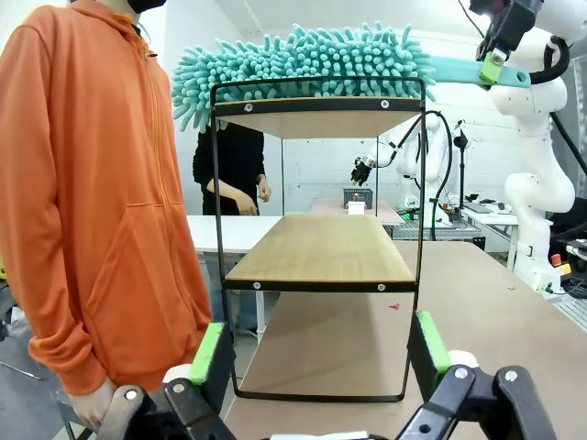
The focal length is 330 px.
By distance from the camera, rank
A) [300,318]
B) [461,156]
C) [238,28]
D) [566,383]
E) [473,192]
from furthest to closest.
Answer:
1. [473,192]
2. [238,28]
3. [461,156]
4. [300,318]
5. [566,383]

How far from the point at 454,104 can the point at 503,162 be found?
2.960ft

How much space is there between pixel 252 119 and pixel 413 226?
73.35 inches

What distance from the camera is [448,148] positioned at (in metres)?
1.83

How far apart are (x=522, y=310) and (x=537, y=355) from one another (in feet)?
0.57

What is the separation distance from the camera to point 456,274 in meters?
0.78

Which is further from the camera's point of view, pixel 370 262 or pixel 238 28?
pixel 238 28

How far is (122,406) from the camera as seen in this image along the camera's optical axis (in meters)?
0.08

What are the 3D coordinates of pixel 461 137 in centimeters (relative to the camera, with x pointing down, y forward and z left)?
(-72.3, 212.9, -116.9)

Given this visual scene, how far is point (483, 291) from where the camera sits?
2.141ft

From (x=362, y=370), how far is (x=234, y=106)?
36.7cm

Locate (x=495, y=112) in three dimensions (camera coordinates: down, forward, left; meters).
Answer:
(-1.450, 3.199, -2.272)

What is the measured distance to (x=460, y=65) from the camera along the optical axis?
0.921 feet

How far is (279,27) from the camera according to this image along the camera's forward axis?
3.17m

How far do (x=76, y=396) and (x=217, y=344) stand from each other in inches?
17.24

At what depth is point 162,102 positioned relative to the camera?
590 millimetres

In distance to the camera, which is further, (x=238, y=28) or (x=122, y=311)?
(x=238, y=28)

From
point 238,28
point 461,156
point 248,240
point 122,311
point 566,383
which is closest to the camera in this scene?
point 566,383

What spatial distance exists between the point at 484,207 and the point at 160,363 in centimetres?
247.3

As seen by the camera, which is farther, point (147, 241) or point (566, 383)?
point (147, 241)

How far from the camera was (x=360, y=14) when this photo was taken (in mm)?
2835

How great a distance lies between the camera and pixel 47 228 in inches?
13.03

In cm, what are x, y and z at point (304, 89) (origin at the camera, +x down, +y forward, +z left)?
(-13.6, 28.5, -0.4)
